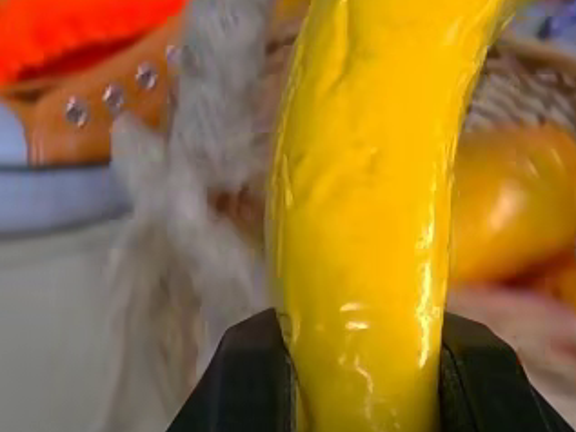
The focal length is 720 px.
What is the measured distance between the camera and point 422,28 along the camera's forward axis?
8.8 centimetres

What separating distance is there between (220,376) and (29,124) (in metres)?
0.27

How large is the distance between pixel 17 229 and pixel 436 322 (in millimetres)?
265

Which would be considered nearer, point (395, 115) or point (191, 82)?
point (395, 115)

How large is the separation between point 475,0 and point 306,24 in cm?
2.1

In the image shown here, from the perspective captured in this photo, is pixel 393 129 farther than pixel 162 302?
No

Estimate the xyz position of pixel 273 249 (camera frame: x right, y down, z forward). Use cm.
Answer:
(-0.2, 0.4, 8.1)

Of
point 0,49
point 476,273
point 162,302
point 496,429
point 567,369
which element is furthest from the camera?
point 0,49

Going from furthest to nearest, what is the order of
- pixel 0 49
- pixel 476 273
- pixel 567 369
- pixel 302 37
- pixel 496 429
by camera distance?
pixel 0 49
pixel 476 273
pixel 567 369
pixel 302 37
pixel 496 429

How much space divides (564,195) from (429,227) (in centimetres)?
18.7

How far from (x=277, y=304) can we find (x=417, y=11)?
0.129ft

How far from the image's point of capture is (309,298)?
0.249 ft

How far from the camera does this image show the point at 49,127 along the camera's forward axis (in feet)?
1.01

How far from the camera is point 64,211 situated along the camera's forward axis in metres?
0.31

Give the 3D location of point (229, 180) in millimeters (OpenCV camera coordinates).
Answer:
(-14, -8, 174)

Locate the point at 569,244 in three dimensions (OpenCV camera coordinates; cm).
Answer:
(9.9, 1.0, 25.4)

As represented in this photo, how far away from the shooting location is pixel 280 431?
0.203 feet

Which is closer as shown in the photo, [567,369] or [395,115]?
[395,115]

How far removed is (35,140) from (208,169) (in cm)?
16.1

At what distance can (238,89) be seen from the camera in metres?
0.16

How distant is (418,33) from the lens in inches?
3.46

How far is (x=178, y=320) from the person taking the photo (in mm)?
194

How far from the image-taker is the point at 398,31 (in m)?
0.09
